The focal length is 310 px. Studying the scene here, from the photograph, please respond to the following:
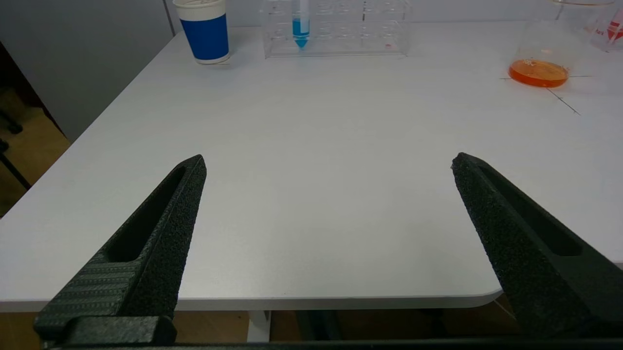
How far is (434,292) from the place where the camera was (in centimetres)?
21.5

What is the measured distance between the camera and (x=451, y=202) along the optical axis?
27.6 cm

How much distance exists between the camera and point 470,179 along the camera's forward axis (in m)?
0.109

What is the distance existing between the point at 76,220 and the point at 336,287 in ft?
0.768

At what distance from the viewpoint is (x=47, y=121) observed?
186.9cm

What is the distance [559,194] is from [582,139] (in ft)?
0.354

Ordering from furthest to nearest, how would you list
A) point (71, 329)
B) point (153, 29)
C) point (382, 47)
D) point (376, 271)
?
point (153, 29) > point (382, 47) > point (376, 271) > point (71, 329)

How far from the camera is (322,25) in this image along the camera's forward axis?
523 millimetres

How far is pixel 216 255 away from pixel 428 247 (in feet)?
0.541

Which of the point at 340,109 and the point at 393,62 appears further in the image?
the point at 393,62

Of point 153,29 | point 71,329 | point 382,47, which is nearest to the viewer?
point 71,329

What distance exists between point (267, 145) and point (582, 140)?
0.343 meters

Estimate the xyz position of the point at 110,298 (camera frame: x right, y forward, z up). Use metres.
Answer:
(-0.042, 0.066, -0.027)

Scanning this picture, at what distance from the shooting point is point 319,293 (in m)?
0.217

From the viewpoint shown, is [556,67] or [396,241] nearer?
[396,241]

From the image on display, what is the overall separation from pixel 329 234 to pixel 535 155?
23.6 cm

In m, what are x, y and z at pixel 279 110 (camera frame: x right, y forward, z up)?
(-0.037, 0.402, 0.080)

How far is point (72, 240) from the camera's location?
0.258m

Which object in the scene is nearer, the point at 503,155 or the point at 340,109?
the point at 503,155

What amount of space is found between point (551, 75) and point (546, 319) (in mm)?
470

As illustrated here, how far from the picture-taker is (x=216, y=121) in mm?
386

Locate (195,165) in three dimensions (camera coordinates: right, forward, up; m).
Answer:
(-0.040, 0.112, 0.003)

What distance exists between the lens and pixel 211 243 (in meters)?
0.251
